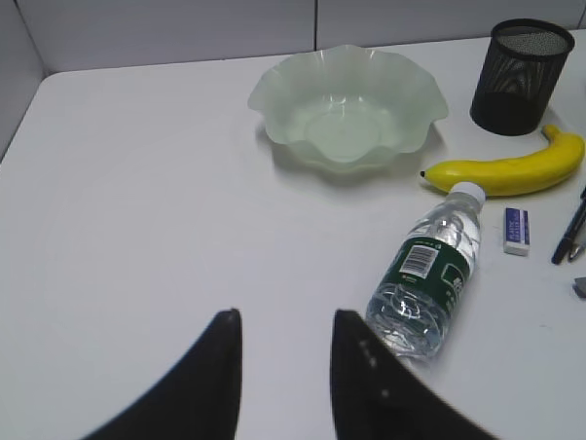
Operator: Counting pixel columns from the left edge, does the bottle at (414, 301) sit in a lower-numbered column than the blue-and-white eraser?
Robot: yes
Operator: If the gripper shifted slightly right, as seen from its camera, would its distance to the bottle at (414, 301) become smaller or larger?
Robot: smaller
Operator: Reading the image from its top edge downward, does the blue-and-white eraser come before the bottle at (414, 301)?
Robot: yes
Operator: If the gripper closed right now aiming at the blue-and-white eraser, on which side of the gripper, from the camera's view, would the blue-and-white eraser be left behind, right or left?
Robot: right
